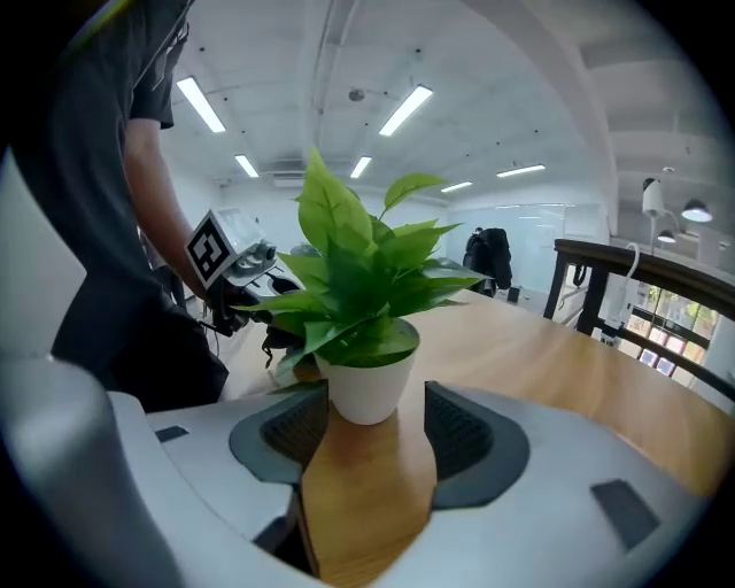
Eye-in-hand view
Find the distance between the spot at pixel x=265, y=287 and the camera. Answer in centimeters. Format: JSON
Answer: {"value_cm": 19.9}
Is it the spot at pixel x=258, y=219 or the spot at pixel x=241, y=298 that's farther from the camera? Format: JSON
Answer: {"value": "spot at pixel x=258, y=219"}
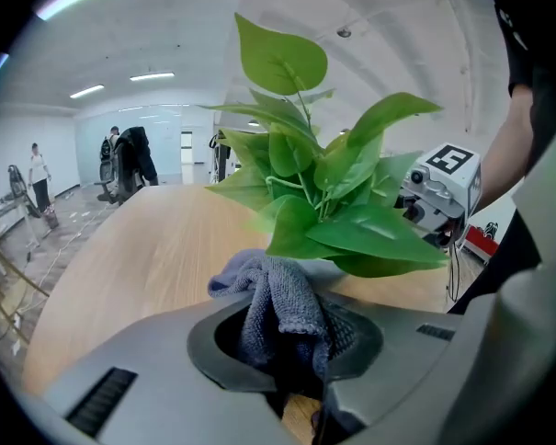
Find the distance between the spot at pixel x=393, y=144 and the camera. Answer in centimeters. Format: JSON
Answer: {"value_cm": 407.2}
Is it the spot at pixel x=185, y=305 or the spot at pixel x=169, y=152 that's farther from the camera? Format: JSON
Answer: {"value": "spot at pixel x=169, y=152"}
